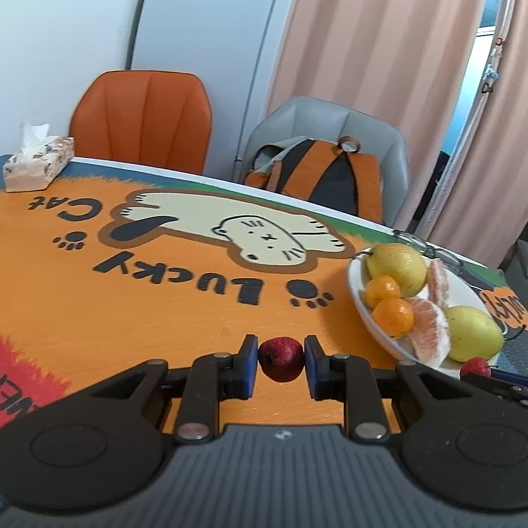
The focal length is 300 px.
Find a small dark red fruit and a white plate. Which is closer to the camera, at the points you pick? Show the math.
Small dark red fruit: at (281, 359), depth ≈ 13.1 cm
White plate: at (462, 295), depth ≈ 35.2 cm
Depths: 13.1 < 35.2
Answer: small dark red fruit
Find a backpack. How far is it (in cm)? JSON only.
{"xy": [317, 172], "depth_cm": 72.5}
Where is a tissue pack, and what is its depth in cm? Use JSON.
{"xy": [37, 167], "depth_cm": 33.2}
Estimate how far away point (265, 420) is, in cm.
20.3
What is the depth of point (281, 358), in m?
0.132
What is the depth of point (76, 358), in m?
0.192
